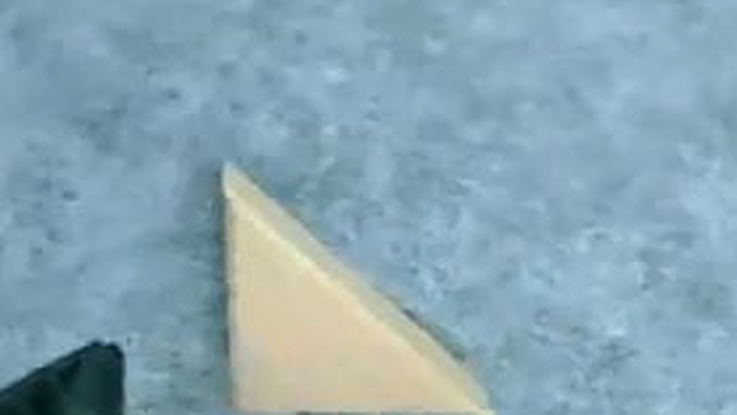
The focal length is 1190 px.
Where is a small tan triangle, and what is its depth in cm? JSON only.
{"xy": [326, 318], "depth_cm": 15.6}
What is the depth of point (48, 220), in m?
0.160
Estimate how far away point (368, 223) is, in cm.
15.7
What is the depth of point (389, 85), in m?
0.149
